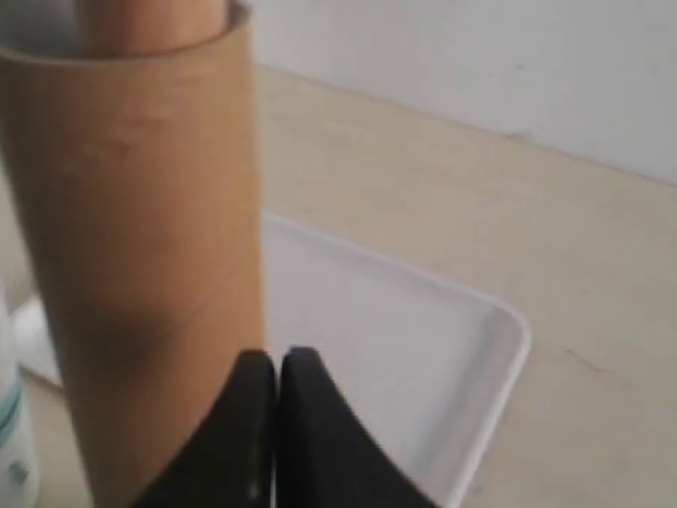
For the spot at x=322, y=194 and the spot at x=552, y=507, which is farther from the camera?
the spot at x=322, y=194

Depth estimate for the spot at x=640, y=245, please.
53.6 cm

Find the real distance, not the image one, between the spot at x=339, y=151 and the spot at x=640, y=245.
24.1 cm

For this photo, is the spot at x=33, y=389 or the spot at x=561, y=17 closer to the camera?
the spot at x=33, y=389

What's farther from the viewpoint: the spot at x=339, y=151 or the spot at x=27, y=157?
the spot at x=339, y=151

